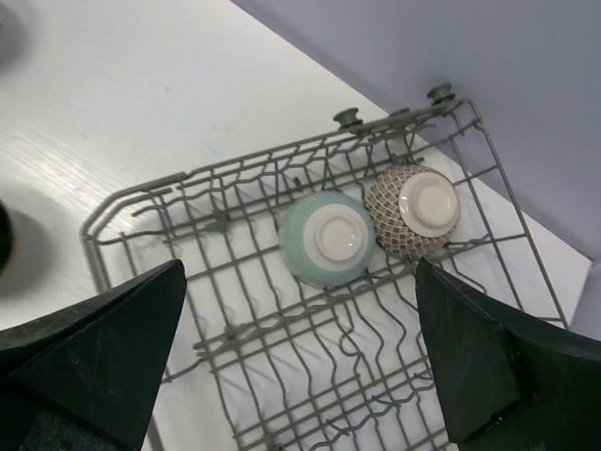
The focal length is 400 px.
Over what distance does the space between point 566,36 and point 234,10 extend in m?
0.37

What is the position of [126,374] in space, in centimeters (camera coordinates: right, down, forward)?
(-4.6, 3.9, 10.7)

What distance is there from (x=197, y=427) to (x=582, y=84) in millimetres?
501

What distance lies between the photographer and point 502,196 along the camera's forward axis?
1.783 feet

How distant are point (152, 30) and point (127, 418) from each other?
18.98 inches

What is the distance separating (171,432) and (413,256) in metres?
0.32

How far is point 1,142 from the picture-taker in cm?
41.9

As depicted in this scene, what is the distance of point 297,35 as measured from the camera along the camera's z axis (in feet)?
1.68

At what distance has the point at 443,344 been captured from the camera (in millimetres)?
116

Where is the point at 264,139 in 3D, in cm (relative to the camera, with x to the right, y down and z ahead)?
(-4.3, -10.3, 48.4)

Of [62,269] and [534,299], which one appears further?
[534,299]

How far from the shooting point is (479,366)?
0.297ft

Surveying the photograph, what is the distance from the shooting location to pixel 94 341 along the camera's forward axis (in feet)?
0.30

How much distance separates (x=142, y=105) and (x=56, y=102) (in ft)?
0.29

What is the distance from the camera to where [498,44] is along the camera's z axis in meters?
0.37

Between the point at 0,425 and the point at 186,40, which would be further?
the point at 186,40

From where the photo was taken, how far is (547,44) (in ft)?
1.13

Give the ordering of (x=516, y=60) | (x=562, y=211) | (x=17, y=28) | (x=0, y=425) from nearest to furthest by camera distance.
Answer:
(x=0, y=425)
(x=516, y=60)
(x=17, y=28)
(x=562, y=211)

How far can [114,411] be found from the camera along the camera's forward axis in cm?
10.1

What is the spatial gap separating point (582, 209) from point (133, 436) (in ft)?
1.87

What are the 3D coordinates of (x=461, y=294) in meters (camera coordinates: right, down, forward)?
(0.044, 0.019, 0.108)

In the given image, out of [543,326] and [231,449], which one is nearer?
[543,326]

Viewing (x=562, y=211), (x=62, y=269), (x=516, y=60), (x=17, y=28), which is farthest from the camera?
(x=562, y=211)
